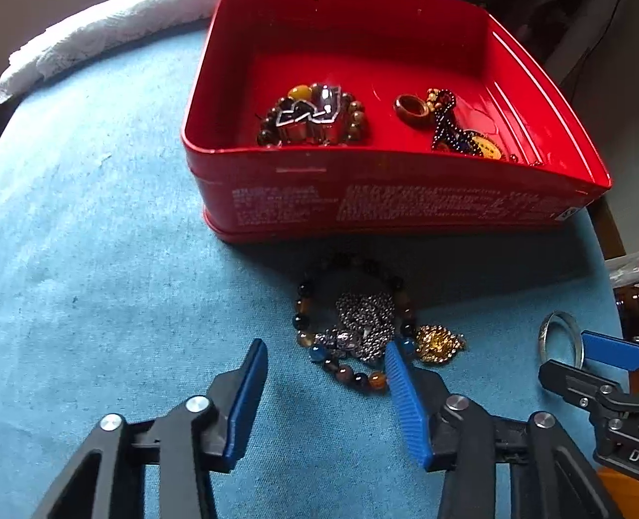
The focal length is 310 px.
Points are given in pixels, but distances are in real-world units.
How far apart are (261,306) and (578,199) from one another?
200 mm

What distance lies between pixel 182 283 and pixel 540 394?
0.711ft

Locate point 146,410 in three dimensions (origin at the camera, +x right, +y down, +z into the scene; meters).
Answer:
(-0.083, 0.071, 0.115)

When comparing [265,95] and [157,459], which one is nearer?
[157,459]

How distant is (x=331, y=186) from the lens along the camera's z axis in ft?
0.375

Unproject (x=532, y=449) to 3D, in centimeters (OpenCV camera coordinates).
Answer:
(5.4, 4.8, 5.2)

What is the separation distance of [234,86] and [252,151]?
14.0cm

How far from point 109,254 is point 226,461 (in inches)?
5.24

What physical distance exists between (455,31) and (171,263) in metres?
0.333

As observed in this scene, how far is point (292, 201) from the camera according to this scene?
0.121 metres

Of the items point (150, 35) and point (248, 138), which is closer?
point (248, 138)

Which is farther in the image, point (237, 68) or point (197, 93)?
point (237, 68)

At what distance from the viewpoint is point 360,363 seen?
13.8 centimetres

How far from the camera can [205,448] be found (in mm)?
60

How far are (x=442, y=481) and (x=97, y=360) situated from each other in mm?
187

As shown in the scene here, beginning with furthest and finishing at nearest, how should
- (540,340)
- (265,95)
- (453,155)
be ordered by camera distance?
(265,95)
(540,340)
(453,155)

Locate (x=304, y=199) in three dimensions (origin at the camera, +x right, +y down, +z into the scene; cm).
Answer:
(-0.6, -2.4, 12.0)

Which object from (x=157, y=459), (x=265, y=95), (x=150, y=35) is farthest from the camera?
(x=150, y=35)

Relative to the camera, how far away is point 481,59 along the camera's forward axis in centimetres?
23.7

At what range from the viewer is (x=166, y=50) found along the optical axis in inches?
8.21

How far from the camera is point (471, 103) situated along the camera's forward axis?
0.228 metres

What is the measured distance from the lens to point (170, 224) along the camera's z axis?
5.92 inches

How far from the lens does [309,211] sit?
0.425 ft
